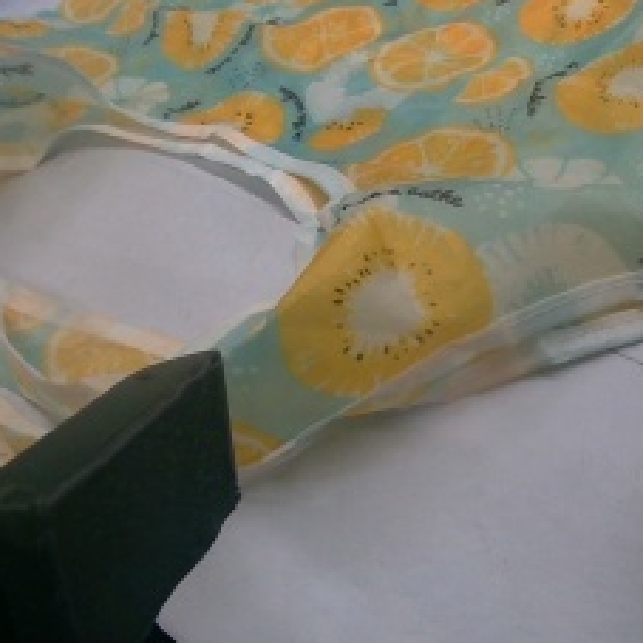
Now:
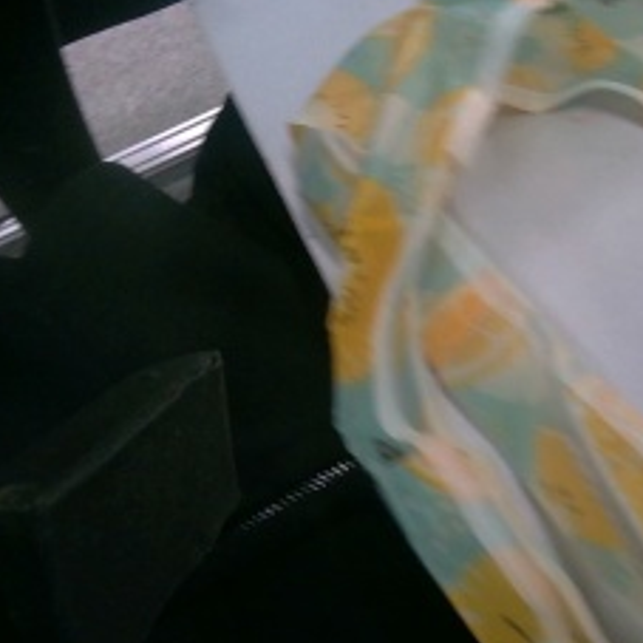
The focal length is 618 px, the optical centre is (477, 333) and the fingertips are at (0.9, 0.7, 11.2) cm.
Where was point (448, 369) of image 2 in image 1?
out of view
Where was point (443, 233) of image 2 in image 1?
out of view
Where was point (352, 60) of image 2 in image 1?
out of view
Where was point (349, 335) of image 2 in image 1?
out of view
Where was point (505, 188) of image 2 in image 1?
[8, 225]
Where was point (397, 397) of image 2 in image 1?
out of view
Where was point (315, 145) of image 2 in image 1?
out of view
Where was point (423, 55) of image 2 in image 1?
out of view
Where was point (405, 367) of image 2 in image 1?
out of view
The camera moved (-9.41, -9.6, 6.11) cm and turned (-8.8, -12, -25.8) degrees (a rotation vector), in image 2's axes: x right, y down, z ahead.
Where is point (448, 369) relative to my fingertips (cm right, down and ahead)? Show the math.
Match in image 1: out of view, so can't triangulate
Depth by eye ≈ 15.2 cm
Right of the camera = (x - centre x) * depth / focal length = (448 - 477) * 15.2 / 618 = -0.7 cm
Down from the camera = (y - centre y) * depth / focal length = (369 - 333) * 15.2 / 618 = 0.9 cm
Offset = (right, down, depth) - fingertips = (-0.7, 0.9, 15.2) - (0.9, 0.7, 11.2) = (-1.6, 0.2, 4.0) cm
Between the fingers? no
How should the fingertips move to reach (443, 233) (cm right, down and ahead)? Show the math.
Match in image 1: out of view, so can't triangulate
Depth by eye ≈ 17.2 cm
Right of the camera = (x - centre x) * depth / focal length = (443 - 477) * 17.2 / 618 = -0.9 cm
Down from the camera = (y - centre y) * depth / focal length = (233 - 333) * 17.2 / 618 = -2.8 cm
Offset = (right, down, depth) - fingertips = (-0.9, -2.8, 17.2) - (0.9, 0.7, 11.2) = (-1.8, -3.5, 6.0) cm
Between the fingers? no
